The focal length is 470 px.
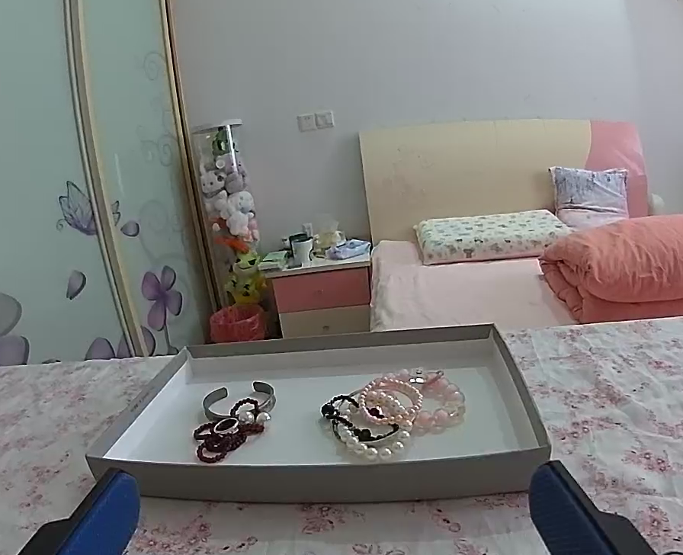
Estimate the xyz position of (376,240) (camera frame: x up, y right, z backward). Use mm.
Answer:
(182, 169, -2301)

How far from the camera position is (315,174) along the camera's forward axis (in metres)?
2.337

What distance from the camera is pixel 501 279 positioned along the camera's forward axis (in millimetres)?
1615

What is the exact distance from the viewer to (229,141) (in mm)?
2141

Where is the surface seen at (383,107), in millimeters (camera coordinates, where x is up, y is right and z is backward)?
(847, 204, -2222)

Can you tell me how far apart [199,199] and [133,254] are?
0.735 metres

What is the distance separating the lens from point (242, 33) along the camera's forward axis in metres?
2.168

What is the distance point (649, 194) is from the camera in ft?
7.021

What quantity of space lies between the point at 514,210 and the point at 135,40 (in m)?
1.977

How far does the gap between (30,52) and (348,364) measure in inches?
58.63

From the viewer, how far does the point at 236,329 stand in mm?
2050

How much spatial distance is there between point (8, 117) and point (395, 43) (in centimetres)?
175.5

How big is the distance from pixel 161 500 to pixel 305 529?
11.5 centimetres

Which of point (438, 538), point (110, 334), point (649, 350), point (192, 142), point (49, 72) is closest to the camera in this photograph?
point (438, 538)

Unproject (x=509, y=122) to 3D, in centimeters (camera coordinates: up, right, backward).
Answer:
(77.8, 81.7, -212.7)

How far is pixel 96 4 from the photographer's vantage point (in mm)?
1487

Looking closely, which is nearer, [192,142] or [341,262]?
[341,262]

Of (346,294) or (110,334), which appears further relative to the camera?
(346,294)

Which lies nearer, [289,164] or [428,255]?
[428,255]

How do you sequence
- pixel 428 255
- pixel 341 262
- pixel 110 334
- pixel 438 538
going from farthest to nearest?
pixel 341 262 → pixel 428 255 → pixel 110 334 → pixel 438 538

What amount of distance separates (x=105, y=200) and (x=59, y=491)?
4.799 ft

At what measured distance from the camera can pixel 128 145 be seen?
1.769m

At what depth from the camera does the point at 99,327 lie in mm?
1492
